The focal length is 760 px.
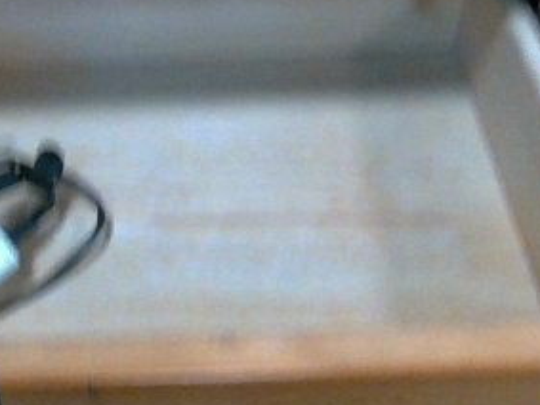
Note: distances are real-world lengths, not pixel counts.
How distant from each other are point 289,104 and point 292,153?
0.125 feet

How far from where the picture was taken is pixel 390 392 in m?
0.20

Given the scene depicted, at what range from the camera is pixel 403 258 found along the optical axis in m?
0.36

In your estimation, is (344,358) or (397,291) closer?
(344,358)

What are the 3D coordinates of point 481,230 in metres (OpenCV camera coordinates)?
(0.101, 0.013, 0.367)

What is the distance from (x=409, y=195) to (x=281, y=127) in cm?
8.2

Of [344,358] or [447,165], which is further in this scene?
[447,165]

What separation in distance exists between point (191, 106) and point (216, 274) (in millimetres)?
119

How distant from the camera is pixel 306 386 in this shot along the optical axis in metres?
0.20

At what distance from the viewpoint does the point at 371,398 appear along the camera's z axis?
205mm

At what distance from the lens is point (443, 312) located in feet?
1.10

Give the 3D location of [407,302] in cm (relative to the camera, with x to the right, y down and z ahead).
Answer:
(6.1, 4.4, 34.0)

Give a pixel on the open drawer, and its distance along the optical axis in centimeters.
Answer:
(250, 363), 19.9 centimeters

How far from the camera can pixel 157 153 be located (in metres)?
0.41

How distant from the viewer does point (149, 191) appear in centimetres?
39.2

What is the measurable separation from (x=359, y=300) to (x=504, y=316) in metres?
0.06

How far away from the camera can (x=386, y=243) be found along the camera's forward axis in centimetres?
36.6
